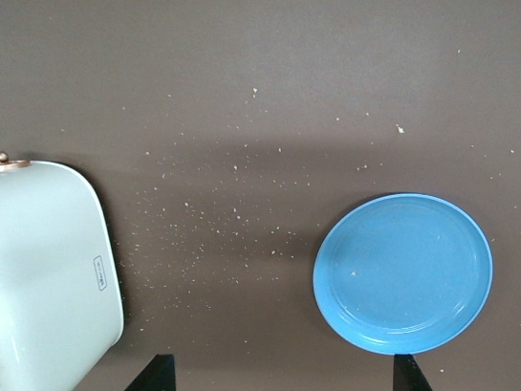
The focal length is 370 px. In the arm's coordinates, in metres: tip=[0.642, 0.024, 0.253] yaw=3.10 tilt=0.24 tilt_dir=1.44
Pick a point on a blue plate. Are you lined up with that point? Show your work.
Blue plate: at (402, 271)
Spot straight below the gripper: (304, 201)
Error right in the picture ≈ 0.113 m
Error up in the picture ≈ -0.082 m
Picture right, in the arm's axes = (cos(yaw), sin(yaw)) = (cos(3.10), sin(3.10)) = (-0.999, 0.042)
Picture up, in the arm's axes = (-sin(yaw), cos(yaw)) = (-0.042, -0.999)
Move = error right × picture right + error up × picture up = 0.113 × (-0.999, 0.042) + (-0.082) × (-0.042, -0.999) = (-0.109, 0.087) m
Goal = tip + move = (0.642, 0.024) + (-0.109, 0.087) = (0.533, 0.111) m
Distance to move = √((-0.109)² + 0.087²) = 0.139 m
Lined up (within 0.02 m)? 0.139 ≥ 0.02, so no
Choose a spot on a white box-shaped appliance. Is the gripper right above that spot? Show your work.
White box-shaped appliance: at (48, 293)
Spot straight below the gripper: (304, 201)
Error right in the picture ≈ -0.217 m
Error up in the picture ≈ -0.044 m
Picture right, in the arm's axes = (cos(yaw), sin(yaw)) = (cos(3.10), sin(3.10)) = (-0.999, 0.042)
Picture up, in the arm's axes = (-sin(yaw), cos(yaw)) = (-0.042, -0.999)
Move = error right × picture right + error up × picture up = -0.217 × (-0.999, 0.042) + (-0.044) × (-0.042, -0.999) = (0.219, 0.035) m
Goal = tip + move = (0.642, 0.024) + (0.219, 0.035) = (0.861, 0.059) m
Distance to move = √(0.219² + 0.035²) = 0.222 m
Lined up (within 0.02 m)? 0.222 ≥ 0.02, so no
